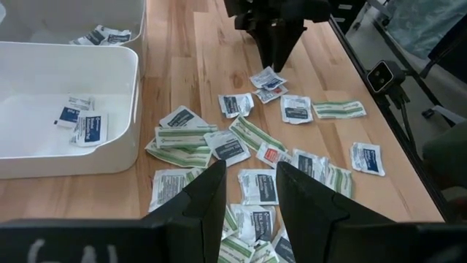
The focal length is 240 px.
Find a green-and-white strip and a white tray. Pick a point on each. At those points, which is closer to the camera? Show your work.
Green-and-white strip: pixel (246, 131), depth ~ 34.1 cm
White tray: pixel (49, 72), depth ~ 29.7 cm
Depths: 29.7 < 34.1
Closer: white tray
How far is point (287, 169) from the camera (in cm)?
9.4
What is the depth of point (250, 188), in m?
0.297
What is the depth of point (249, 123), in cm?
35.0
